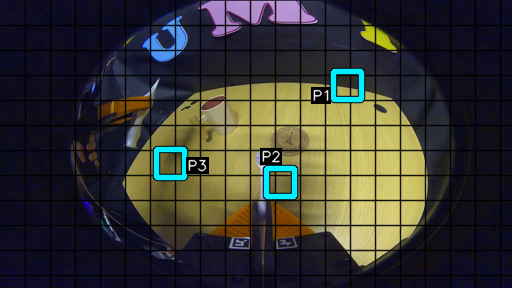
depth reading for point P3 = 34.5 centimeters
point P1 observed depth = 37.8 centimeters
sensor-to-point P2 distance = 23.2 centimeters
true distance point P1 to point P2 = 51.8 centimeters
